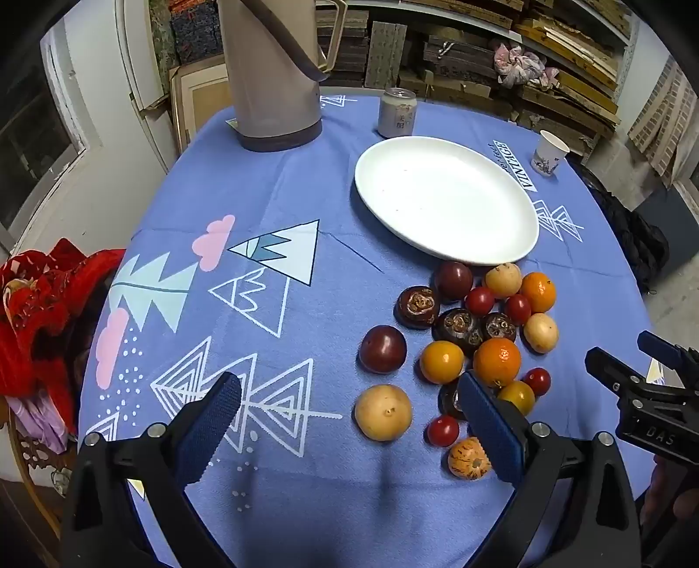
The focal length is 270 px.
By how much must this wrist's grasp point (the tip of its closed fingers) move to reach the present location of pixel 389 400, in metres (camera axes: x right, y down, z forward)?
(0.028, 0.041, 0.057)

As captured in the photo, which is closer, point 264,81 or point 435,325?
point 435,325

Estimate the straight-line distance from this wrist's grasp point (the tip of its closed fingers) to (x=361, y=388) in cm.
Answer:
10.3

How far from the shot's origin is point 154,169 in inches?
41.91

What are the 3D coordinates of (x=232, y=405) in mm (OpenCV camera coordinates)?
(-49, 45, 98)

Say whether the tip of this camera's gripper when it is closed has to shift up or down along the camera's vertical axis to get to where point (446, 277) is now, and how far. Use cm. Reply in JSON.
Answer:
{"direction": "up", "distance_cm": 5.4}

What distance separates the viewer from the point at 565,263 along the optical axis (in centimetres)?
30.2

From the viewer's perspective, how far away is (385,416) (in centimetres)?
18.1

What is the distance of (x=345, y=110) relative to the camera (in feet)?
1.528

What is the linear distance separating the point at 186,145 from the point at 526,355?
1.688 metres

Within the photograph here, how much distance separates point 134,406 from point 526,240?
0.492 m

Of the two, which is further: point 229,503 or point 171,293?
point 171,293

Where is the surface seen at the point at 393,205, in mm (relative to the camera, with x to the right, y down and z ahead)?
(53, -115, 319)

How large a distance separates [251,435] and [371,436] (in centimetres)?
10.3

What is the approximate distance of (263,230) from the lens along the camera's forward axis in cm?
30.5

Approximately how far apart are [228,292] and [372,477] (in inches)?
8.93

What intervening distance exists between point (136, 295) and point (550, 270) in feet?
1.761

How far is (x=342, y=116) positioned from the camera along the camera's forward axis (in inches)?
17.92

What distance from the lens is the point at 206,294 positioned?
0.262 meters

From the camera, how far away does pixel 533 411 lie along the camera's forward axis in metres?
0.209

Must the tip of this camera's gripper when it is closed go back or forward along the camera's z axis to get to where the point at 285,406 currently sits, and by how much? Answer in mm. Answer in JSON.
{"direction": "forward", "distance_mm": 82}

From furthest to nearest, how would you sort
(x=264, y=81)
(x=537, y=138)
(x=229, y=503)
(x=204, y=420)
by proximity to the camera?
(x=537, y=138) > (x=264, y=81) > (x=229, y=503) > (x=204, y=420)

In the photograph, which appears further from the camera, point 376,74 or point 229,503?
point 376,74

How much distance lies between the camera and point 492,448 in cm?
7.3

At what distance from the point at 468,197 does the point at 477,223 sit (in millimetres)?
51

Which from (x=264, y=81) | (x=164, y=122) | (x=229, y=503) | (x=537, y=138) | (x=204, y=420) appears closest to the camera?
(x=204, y=420)

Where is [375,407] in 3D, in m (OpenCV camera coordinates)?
(0.018, 0.081, 0.185)
